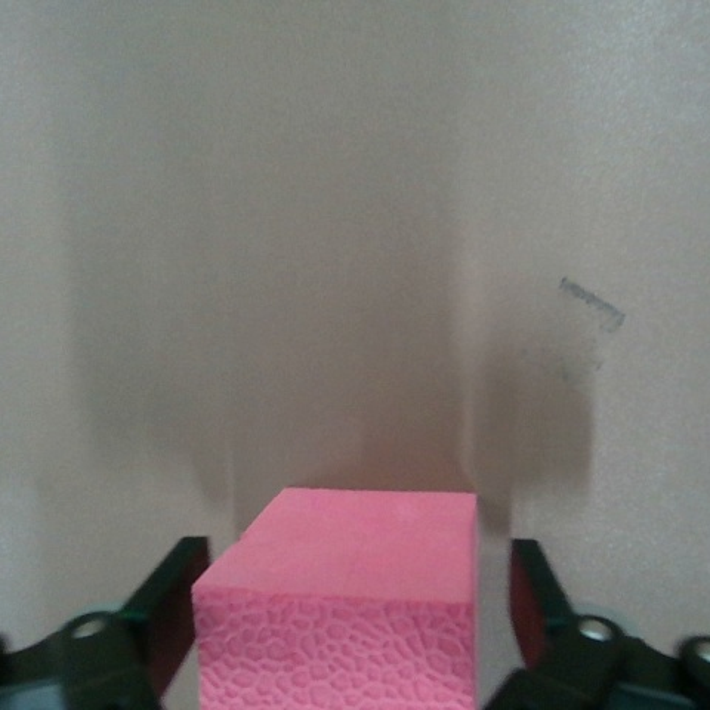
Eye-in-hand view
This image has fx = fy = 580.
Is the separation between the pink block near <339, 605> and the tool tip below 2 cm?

no

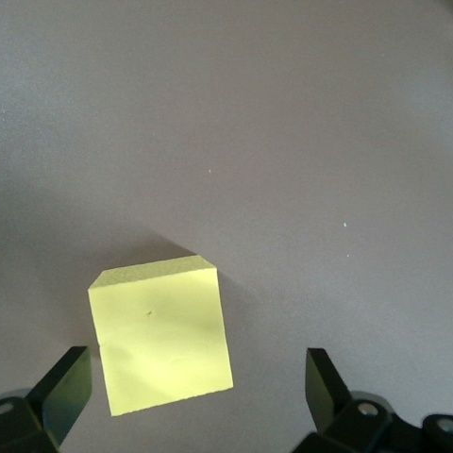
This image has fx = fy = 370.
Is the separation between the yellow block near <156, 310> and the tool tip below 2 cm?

no

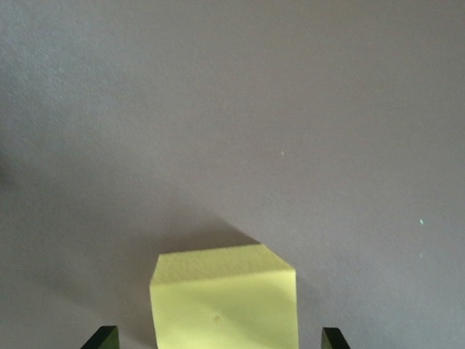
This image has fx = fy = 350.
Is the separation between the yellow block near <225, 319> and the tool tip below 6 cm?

yes

